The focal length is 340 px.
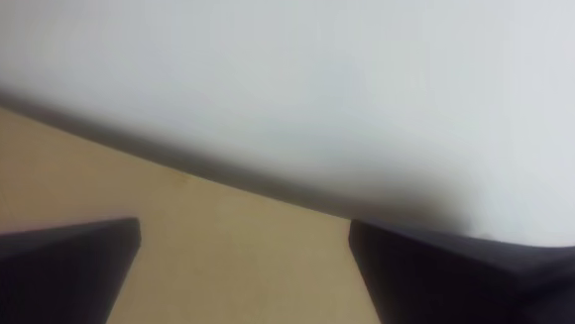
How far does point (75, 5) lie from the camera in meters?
0.473

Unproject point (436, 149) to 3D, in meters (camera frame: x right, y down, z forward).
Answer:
(0.247, -0.018, 0.525)

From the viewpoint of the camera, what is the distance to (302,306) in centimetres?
37.6

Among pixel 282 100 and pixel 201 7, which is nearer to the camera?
pixel 201 7

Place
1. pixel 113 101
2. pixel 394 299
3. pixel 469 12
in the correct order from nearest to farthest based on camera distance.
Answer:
pixel 394 299 → pixel 469 12 → pixel 113 101

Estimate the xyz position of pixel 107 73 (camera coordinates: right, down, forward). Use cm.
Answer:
(-33.5, -16.4, 55.9)

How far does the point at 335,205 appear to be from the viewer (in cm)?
65.6

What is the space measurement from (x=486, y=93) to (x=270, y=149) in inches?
14.71

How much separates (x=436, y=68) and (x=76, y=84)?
664 mm

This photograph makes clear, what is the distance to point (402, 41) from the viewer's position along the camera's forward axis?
0.426m

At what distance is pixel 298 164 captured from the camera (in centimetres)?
60.7

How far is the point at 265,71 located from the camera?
0.501 m

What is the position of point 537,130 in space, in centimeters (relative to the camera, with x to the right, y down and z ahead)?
(42.0, -4.4, 45.2)

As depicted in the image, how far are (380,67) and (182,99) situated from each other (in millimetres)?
332

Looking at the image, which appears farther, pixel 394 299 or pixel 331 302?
pixel 331 302

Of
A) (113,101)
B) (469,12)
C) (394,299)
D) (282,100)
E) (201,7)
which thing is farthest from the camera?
(113,101)

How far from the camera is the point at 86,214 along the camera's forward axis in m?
0.407

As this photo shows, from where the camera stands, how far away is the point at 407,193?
23.56 inches

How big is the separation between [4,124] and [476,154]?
87.1 cm

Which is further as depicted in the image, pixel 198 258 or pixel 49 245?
pixel 198 258

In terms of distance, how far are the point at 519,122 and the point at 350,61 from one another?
0.300 metres

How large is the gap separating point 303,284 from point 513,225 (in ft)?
1.624

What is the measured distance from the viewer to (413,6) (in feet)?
1.279
